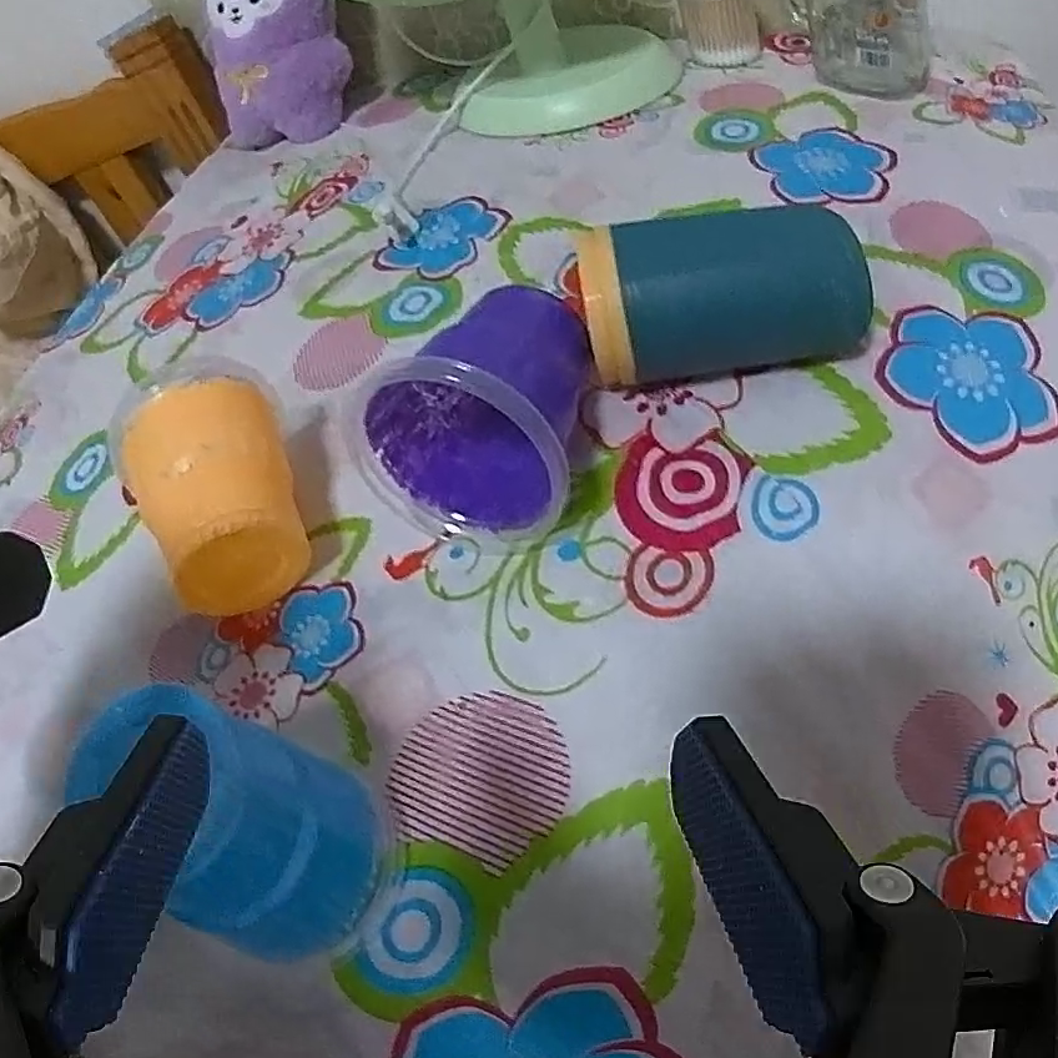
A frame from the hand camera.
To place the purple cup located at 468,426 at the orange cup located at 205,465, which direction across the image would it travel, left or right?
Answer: left
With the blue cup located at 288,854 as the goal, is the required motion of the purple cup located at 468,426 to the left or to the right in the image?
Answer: left
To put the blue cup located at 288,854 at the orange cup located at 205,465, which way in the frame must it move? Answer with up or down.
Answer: up
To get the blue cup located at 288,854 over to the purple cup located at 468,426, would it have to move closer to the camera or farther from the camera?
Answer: farther
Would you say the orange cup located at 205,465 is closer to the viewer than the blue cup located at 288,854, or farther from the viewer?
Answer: farther
